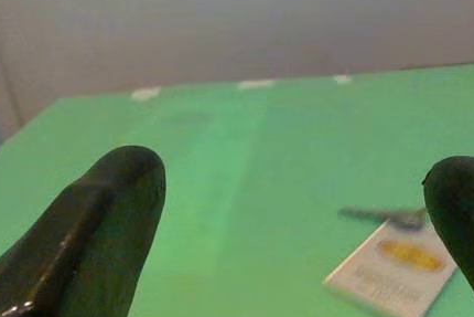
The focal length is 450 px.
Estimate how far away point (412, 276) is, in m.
0.238
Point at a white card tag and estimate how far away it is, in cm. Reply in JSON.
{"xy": [397, 272], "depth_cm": 24.2}
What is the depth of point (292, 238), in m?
0.278
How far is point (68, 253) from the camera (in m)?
0.061
